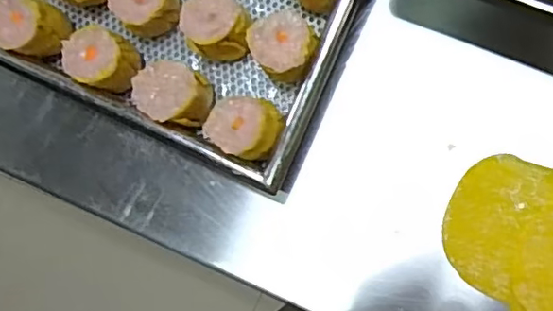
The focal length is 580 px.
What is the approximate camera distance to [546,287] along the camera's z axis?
300 mm

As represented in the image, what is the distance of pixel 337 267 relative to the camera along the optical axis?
621mm

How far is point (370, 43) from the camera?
0.559 meters

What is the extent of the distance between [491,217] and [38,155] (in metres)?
0.281

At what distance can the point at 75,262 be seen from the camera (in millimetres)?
1982

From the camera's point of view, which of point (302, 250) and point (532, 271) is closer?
point (532, 271)

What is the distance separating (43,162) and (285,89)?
163mm

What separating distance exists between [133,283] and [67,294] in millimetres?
257

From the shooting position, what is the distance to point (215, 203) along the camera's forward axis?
0.355 m

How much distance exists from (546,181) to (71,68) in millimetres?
274

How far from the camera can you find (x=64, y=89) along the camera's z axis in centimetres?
34.9

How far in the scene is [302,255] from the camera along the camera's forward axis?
24.01 inches

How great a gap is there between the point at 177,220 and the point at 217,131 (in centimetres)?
7.0

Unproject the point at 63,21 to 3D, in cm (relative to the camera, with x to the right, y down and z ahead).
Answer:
(-12.7, -8.1, 36.4)

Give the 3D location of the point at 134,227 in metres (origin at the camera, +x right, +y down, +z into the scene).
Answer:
(-0.085, 0.043, 0.363)

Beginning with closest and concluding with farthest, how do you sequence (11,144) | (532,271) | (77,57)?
(532,271)
(77,57)
(11,144)

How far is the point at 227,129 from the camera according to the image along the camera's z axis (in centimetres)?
31.9

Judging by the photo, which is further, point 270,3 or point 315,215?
point 315,215

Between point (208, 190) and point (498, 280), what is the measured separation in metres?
0.175

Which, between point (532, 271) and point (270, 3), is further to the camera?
point (270, 3)

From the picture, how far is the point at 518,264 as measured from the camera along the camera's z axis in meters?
0.304

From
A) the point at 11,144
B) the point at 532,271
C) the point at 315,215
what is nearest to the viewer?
the point at 532,271

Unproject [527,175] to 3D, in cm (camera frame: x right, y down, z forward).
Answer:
(13.9, 1.1, 30.9)
